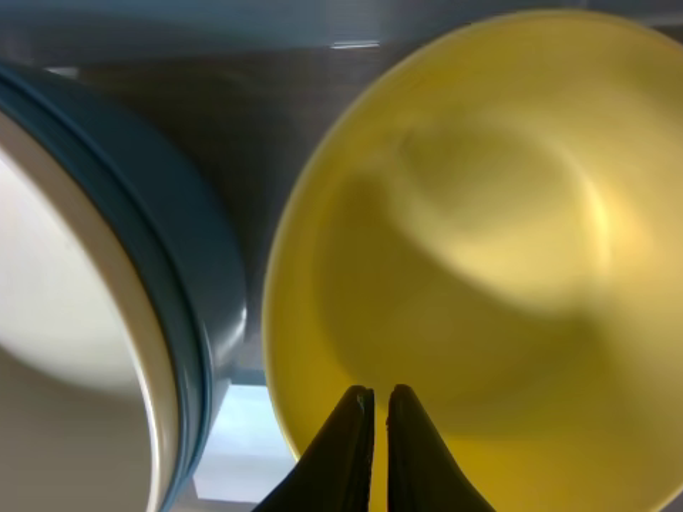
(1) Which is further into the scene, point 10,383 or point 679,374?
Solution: Point 10,383 is farther.
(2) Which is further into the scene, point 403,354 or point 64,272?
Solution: Point 64,272 is farther.
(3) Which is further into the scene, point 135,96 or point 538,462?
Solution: Point 135,96 is farther.
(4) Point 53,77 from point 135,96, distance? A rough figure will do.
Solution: Around 5 cm, point to point.
